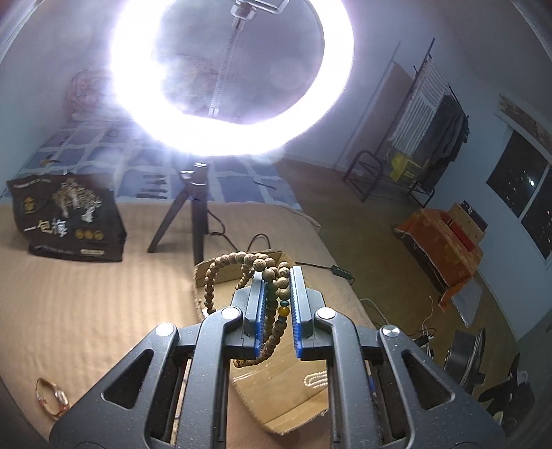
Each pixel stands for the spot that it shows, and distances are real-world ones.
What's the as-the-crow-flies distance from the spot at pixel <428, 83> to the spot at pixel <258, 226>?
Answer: Estimated: 195.2 cm.
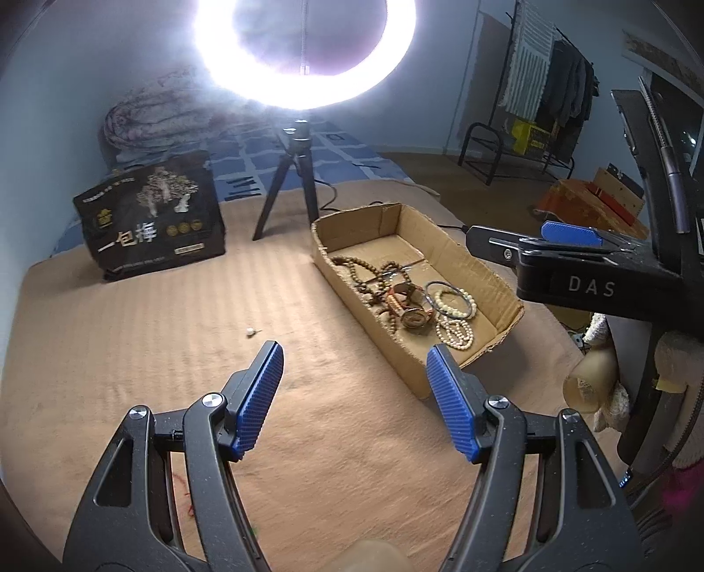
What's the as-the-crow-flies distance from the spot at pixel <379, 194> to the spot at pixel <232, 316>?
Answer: Estimated: 41.1 cm.
